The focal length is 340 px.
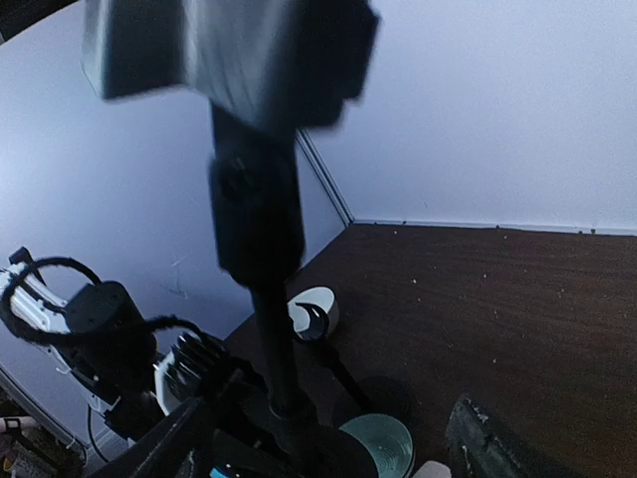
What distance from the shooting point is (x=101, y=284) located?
0.23 m

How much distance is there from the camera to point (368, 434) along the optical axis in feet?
1.15

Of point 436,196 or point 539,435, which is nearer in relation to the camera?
point 539,435

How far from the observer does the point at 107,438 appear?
1.980 feet

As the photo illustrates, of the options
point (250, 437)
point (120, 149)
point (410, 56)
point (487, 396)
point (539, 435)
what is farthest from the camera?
point (120, 149)

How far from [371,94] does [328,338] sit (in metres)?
0.51

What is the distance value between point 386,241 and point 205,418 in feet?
2.42

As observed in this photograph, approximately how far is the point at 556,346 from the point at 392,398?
0.758ft

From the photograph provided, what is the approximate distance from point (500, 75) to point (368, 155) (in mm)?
404

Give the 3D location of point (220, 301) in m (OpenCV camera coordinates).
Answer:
(-0.264, 0.165, 0.830)

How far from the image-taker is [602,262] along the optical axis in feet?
1.30

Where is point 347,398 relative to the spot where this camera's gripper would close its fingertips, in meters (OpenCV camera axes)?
(0.033, 0.175, 0.348)

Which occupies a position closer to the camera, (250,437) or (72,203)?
(250,437)

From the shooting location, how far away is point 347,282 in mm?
738

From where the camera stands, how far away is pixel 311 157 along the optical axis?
3.159 feet

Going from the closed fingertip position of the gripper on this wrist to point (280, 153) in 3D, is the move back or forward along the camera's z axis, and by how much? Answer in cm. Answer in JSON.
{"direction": "back", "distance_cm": 1.7}

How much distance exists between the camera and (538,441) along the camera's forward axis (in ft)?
0.87

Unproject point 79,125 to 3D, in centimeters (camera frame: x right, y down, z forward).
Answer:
(-55.9, -25.4, 60.4)

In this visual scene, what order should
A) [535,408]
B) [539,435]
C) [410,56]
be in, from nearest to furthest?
[539,435], [535,408], [410,56]

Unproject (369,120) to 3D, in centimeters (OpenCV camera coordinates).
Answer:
(10.7, -26.6, 74.1)

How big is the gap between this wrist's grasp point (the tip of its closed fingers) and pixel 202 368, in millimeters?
91

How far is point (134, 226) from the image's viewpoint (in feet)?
2.30

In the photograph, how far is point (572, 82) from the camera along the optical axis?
374mm

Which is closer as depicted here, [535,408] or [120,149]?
[535,408]

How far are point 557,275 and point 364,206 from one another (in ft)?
1.94

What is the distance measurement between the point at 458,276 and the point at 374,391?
25.6 cm

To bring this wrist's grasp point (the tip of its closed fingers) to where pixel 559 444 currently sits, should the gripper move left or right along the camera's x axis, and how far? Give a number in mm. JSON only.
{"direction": "right", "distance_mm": 247}
